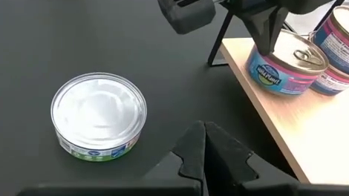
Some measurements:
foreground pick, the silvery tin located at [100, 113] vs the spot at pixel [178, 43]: silvery tin located at [100, 113]
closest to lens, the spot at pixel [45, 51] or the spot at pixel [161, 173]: spot at pixel [161, 173]
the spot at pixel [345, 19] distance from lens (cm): 28.5
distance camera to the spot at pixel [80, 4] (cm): 36.0
